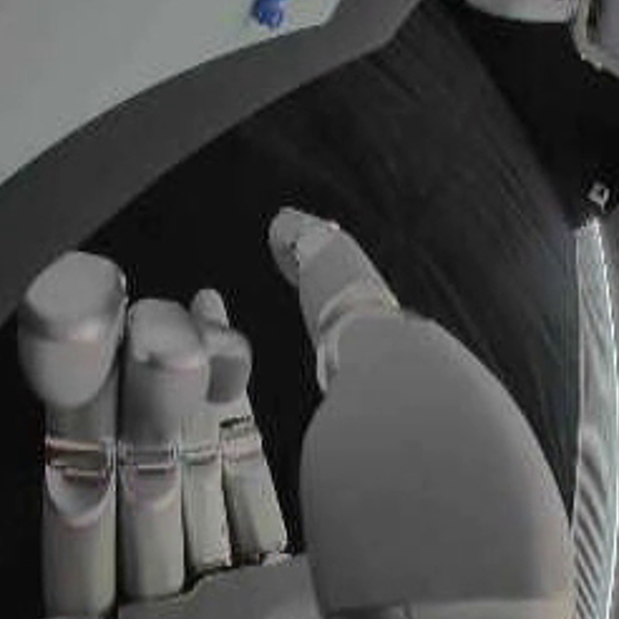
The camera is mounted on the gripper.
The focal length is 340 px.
For the point at (152, 106) and the point at (41, 159), which is farther from the camera? Answer: point at (152, 106)
Guess how far the point at (184, 142) is from the lens. Give it in centimetres. Just the number. Answer: 33
What's the camera depth reading for the point at (557, 217)? Give it in centimetres. Just the number. Answer: 218
What is the direct line distance between the point at (164, 142) and the point at (189, 6)? Give it in centimetres. Just the number. Answer: 13
Which object has the greater depth, the point at (164, 142) or the point at (117, 117)? Answer: point at (164, 142)
